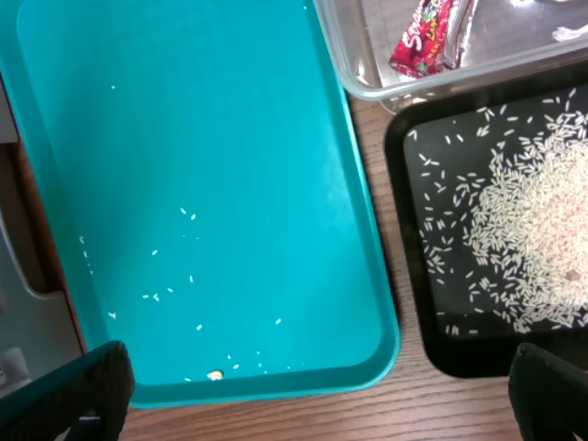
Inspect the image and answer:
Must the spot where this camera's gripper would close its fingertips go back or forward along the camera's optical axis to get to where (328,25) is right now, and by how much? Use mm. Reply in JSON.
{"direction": "forward", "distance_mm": 98}

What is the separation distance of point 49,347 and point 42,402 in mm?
393

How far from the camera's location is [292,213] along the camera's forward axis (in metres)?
0.321

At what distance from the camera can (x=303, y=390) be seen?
0.333 metres

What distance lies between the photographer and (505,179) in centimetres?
26.5

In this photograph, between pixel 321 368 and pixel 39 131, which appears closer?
pixel 321 368

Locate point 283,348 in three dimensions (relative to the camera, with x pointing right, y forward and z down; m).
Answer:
(-0.008, 0.344, 0.110)

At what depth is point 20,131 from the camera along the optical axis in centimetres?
38.0

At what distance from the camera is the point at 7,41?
0.379 metres

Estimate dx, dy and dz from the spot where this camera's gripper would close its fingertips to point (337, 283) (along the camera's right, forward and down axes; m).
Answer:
(0.030, 0.223, 0.016)

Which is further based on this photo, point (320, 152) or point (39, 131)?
point (39, 131)

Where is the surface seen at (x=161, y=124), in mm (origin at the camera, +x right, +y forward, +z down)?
(-114, 348, -83)

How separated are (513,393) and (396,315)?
0.208 meters

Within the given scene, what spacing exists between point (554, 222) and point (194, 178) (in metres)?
0.278

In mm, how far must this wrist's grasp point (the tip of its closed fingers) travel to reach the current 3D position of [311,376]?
261

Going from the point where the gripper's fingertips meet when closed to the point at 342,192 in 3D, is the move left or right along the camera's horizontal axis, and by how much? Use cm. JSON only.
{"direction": "right", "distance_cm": 3.2}

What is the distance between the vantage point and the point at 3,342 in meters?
0.363

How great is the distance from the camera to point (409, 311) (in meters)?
0.301

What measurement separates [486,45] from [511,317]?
7.44 inches

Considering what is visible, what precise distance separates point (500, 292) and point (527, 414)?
0.216 meters

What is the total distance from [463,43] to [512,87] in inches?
1.74

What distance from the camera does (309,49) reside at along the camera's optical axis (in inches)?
11.67

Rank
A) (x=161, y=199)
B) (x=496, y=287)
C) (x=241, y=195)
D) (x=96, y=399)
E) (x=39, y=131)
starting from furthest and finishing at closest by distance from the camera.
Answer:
1. (x=39, y=131)
2. (x=161, y=199)
3. (x=241, y=195)
4. (x=496, y=287)
5. (x=96, y=399)

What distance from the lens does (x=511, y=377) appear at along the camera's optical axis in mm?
93

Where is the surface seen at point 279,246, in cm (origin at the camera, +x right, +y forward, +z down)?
(-1.1, 32.9, 2.2)

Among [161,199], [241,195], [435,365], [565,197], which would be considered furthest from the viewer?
[161,199]

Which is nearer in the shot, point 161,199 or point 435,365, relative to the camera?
point 435,365
